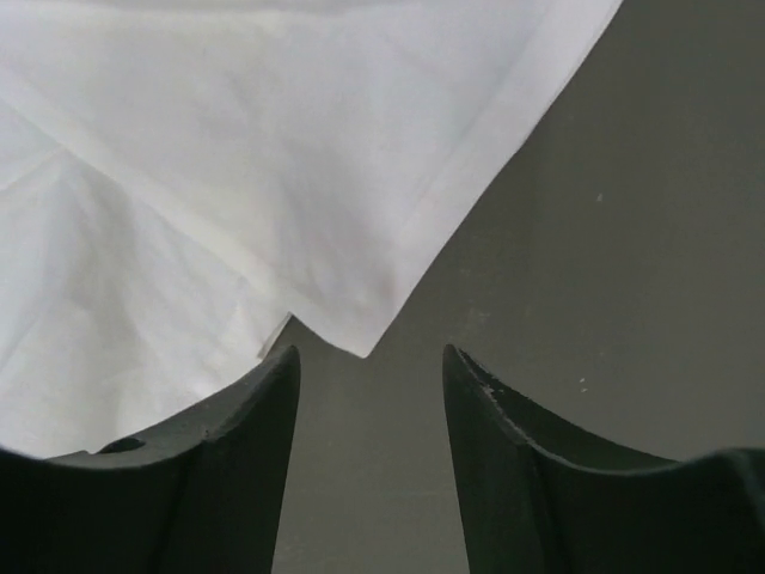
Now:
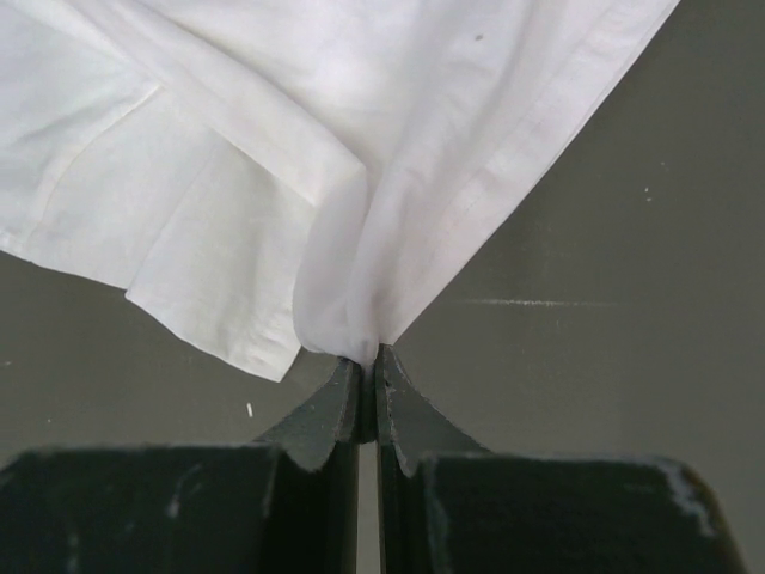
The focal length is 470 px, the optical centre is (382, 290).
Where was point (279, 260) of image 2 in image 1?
hidden
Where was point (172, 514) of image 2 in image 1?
on the gripper
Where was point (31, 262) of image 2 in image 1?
out of view
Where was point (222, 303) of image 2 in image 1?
hidden
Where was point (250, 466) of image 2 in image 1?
on the gripper
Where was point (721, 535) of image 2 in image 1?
on the gripper
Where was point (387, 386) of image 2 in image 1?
on the gripper
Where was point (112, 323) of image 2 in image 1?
out of view
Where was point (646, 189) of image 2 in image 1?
[580, 379]
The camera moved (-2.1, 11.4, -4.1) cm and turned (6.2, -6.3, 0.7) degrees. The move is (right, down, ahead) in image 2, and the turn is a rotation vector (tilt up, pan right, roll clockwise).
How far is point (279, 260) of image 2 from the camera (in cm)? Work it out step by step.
In image 1: hidden, so can't triangulate
Estimated depth ≈ 24.7 cm
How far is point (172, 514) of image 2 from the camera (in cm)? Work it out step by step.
In image 1: it moves with the camera, so can't triangulate
Estimated depth ≈ 3.0 cm
